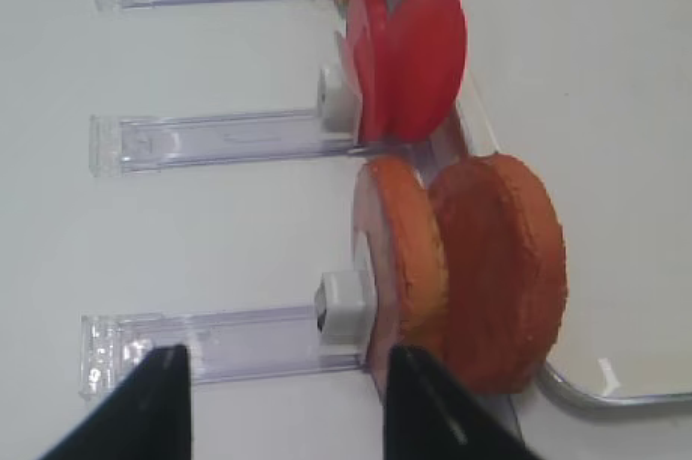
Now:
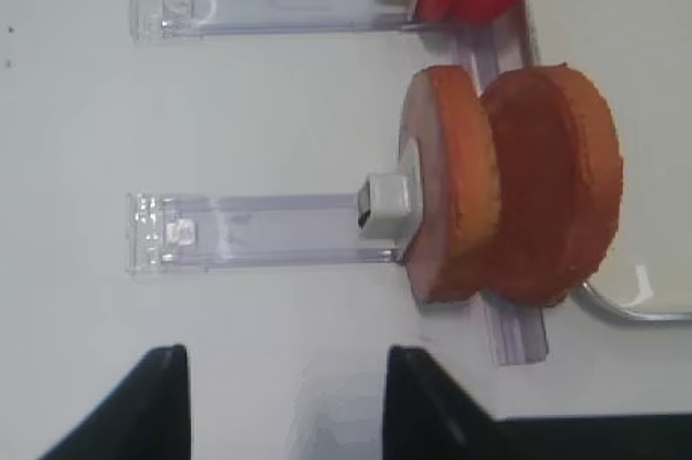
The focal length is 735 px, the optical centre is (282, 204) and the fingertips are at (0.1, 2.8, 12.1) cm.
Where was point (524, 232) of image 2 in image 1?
[479, 312]
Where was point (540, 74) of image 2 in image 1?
[474, 161]
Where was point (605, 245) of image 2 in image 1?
[559, 312]
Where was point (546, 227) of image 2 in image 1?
[500, 303]
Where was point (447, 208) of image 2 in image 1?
[397, 281]
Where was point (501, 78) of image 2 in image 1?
[441, 174]
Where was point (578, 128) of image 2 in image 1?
[514, 199]
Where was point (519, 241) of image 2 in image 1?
[476, 323]
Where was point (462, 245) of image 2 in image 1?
[415, 319]
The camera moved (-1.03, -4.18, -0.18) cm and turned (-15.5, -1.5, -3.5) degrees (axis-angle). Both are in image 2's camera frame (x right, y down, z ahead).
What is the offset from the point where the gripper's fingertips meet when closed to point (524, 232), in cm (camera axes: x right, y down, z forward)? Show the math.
In image 1: (479, 312)
Lens distortion: small
With the camera's turn undone = (479, 312) rotated by (15.5, 1.5, 3.5) degrees = (498, 125)
Parallax in y = 125 - 232 = -107 px
Pixels from centre = 125 - 204 = -79 px
Depth = (focal length × move down - pixels from centre × move ahead) / parallax = (735 × (-4.18) - (-79) × (-0.18)) / (-107) = (-3072.3 - 14.22) / (-107) = -3086.52 / (-107) = 28.8 cm
Right of the camera = (x - centre x) × depth / focal length = (524 - 282) × 28.8 / 735 = 9.5 cm
Down from the camera = (y - centre y) × depth / focal length = (232 - 204) × 28.8 / 735 = 1.1 cm
Offset = (right, down, depth) - fingertips = (9.5, 1.1, 28.8) - (0.1, 2.8, 12.1) = (9.4, -1.7, 16.7) cm
Is that point where the fingertips would close? no
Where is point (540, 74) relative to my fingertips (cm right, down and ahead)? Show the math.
In image 1: (474, 161)
Lens distortion: small
With the camera's turn undone = (474, 161) rotated by (15.5, 1.5, 3.5) degrees = (514, -34)
Parallax in y = -34 - 74 = -108 px
Pixels from centre = -34 - 204 = -238 px
Depth = (focal length × move down - pixels from centre × move ahead) / parallax = (735 × (-4.18) - (-238) × (-0.18)) / (-108) = (-3072.3 - 42.84) / (-108) = -3115.14 / (-108) = 28.8 cm
Right of the camera = (x - centre x) × depth / focal length = (540 - 282) × 28.8 / 735 = 10.1 cm
Down from the camera = (y - centre y) × depth / focal length = (74 - 204) × 28.8 / 735 = -5.1 cm
Offset = (right, down, depth) - fingertips = (10.1, -5.1, 28.8) - (0.1, 2.8, 12.1) = (10.0, -7.9, 16.7) cm
Is that point where the fingertips would close? no
